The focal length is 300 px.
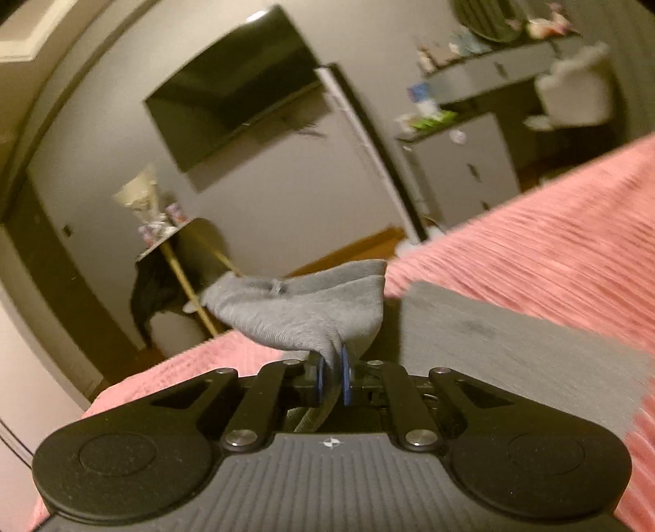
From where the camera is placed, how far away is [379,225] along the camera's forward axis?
1776mm

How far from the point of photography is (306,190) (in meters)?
1.710

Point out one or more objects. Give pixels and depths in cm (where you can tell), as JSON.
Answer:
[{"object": "dark wall-mounted screen", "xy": [238, 89], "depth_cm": 136.7}, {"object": "raised leg cuff", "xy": [303, 311]}, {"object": "small side table", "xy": [179, 273], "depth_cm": 151.7}, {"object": "pink ribbed bedspread", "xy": [552, 261], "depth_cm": 23.9}]

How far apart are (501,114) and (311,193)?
1116mm

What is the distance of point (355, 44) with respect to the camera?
1.256 metres

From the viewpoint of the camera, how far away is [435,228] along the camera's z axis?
4.844 feet

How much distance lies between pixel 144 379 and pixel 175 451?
1.635 ft

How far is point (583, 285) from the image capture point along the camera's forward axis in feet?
0.636

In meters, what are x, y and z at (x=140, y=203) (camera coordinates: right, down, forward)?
(-1.070, -0.430, 1.451)

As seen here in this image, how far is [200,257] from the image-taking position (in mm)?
1830

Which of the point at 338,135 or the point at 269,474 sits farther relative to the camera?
the point at 338,135

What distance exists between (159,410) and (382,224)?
70.21 inches

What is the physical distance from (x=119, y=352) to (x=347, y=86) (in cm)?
273.0

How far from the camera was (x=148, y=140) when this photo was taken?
1562mm

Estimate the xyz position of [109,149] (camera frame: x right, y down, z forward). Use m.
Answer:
(-1.530, -0.901, 1.575)

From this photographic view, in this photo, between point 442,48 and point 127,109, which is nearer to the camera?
point 442,48

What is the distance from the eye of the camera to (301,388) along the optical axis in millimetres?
90

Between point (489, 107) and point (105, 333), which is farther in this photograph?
point (105, 333)
